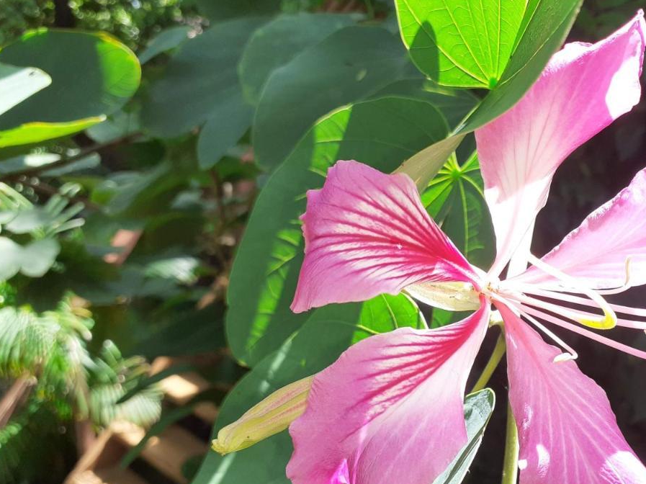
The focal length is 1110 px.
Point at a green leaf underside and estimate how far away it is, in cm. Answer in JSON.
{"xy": [286, 205], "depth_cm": 24.5}
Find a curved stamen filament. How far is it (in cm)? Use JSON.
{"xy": [594, 317], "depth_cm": 21.9}
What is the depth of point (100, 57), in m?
0.302
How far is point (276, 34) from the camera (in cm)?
33.9
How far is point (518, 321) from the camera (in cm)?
22.7
